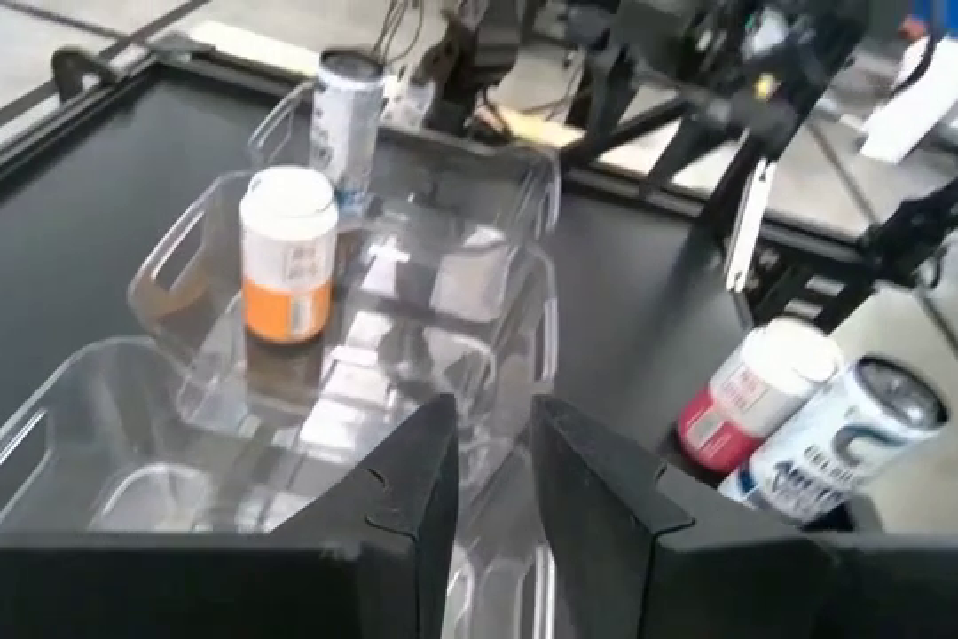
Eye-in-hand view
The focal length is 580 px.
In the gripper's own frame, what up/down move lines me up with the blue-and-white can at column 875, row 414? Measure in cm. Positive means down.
10.3
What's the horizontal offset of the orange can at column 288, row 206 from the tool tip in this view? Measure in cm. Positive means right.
-11.3
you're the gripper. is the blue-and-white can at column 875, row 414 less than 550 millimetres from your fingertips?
yes
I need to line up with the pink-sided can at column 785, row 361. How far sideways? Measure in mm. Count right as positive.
219
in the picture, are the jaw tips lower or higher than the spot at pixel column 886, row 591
higher
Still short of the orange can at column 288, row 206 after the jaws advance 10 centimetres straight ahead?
yes
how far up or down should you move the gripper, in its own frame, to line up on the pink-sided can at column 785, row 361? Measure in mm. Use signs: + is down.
99
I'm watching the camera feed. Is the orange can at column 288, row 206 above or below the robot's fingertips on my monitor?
above
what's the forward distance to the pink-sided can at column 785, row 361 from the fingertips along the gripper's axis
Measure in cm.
25.9
